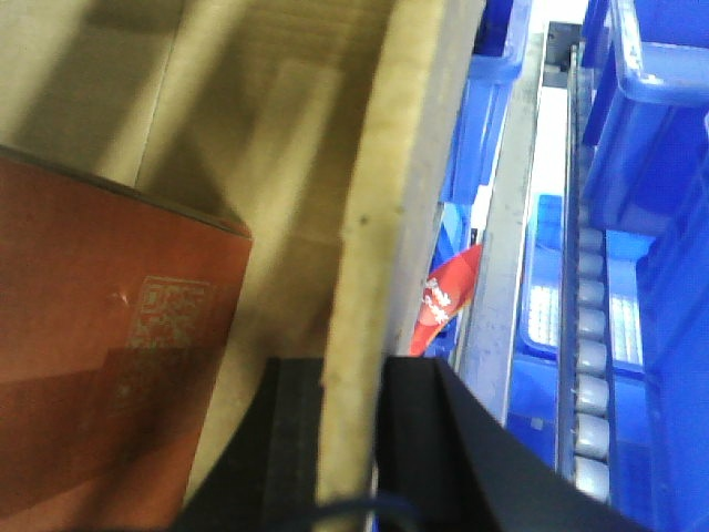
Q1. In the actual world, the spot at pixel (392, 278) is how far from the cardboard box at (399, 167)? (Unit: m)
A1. 0.016 m

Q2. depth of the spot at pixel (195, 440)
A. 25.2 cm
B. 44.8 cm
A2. A.

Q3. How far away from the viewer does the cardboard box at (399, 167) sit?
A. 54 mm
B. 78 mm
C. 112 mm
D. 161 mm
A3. B.

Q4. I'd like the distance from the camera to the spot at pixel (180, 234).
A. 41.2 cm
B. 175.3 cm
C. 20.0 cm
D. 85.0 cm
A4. C.

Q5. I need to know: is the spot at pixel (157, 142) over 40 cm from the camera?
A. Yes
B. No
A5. B.

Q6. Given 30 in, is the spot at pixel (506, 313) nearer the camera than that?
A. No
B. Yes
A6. B.

